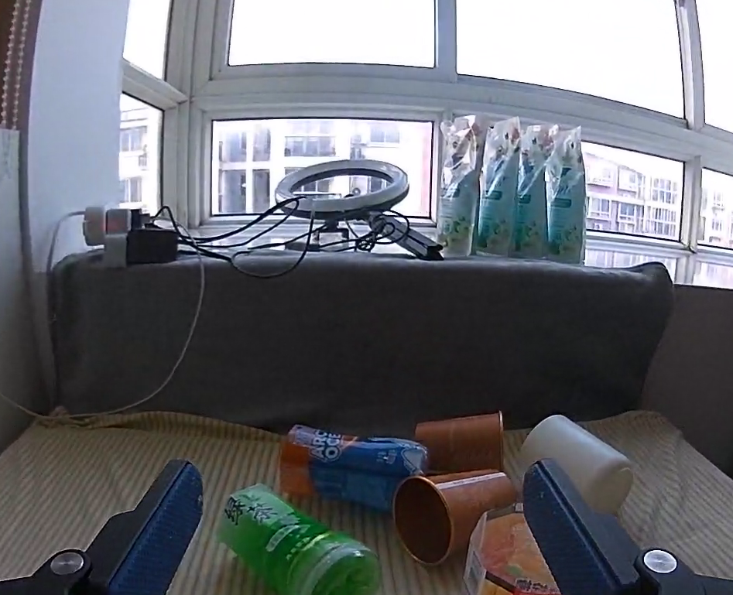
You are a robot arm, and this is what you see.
Going straight from the grey cushion near (357, 333) to pixel (503, 179) covers 35.7 cm.
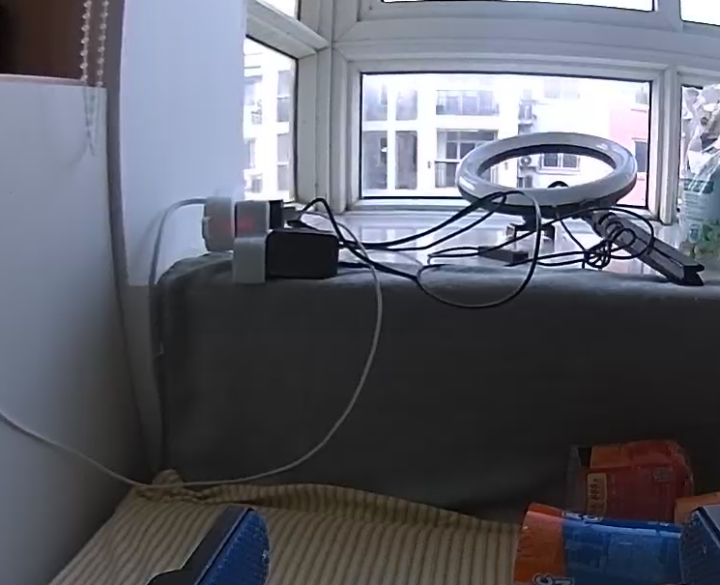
Going straight from the grey cushion near (564, 375) to pixel (289, 284) covers 24.5 cm.
